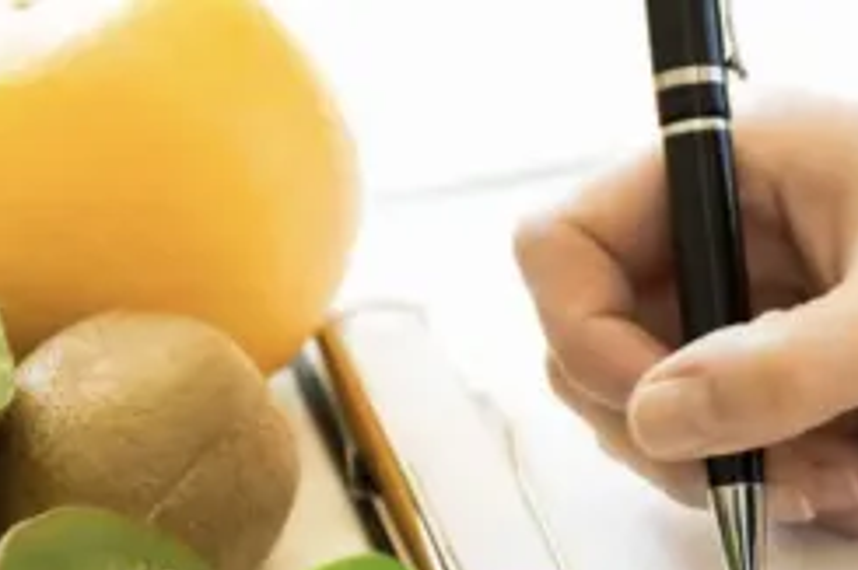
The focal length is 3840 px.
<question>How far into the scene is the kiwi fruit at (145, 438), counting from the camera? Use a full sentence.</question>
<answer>In camera coordinates, the kiwi fruit at (145, 438) has a depth of 26.3 inches.</answer>
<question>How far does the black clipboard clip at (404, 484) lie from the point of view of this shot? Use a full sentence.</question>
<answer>The picture puts the black clipboard clip at (404, 484) at a depth of 29.5 inches.</answer>
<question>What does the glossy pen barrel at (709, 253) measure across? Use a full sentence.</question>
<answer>The physical width of the glossy pen barrel at (709, 253) comes out to 0.5 inches.</answer>
